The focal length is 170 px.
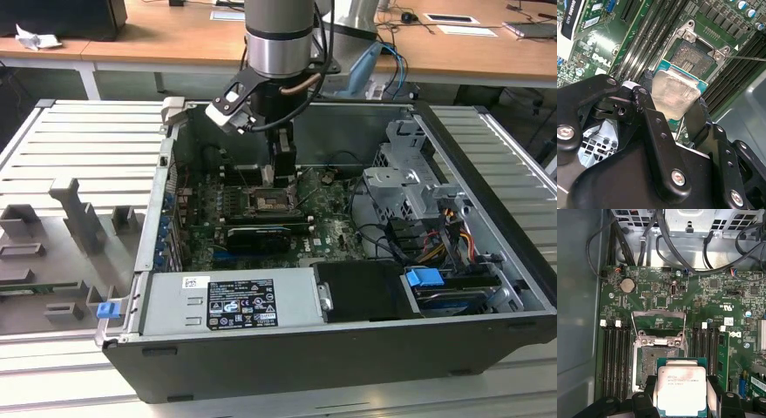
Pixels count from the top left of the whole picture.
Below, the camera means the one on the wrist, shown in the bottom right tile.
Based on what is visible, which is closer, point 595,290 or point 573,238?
point 573,238

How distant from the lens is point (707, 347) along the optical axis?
0.235 m

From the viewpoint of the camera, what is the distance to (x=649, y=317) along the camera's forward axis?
247 mm

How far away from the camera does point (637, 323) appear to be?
248 mm

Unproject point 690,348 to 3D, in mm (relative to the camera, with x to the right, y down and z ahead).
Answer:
(41, 49, 239)

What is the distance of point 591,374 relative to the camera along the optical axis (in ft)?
0.782

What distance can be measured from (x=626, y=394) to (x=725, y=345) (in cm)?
15.1

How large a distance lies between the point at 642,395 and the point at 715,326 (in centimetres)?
14.9

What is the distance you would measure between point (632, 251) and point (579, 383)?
7.82 inches

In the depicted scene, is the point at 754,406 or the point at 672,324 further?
the point at 672,324

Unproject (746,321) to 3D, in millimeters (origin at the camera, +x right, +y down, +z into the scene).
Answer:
(119, 12, 235)

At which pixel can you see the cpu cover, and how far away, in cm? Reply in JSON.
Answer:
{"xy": [659, 313], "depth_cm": 24.6}

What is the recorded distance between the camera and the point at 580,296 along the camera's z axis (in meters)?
0.207

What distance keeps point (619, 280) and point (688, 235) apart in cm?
12.2

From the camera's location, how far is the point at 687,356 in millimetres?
237

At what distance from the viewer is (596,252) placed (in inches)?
9.47

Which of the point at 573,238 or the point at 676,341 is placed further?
the point at 676,341

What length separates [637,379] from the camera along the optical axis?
0.240 metres
